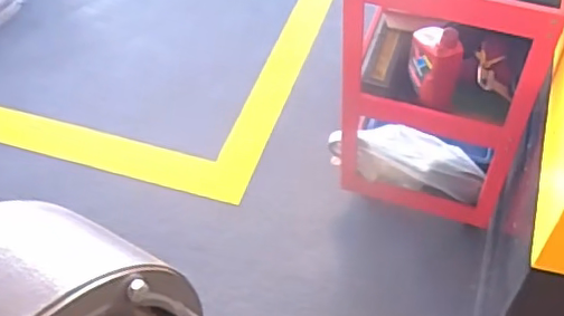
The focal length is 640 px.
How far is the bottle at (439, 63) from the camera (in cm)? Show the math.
Opposite edges: (441, 26), (428, 107)
Real size ≈ 15.3 cm
Size in pixels = √((441 - 428)² + (107 - 26)²) = 82 px
Depth = focal length · real size / size in pixels = 640 · 15.3 / 82 = 119.4 cm
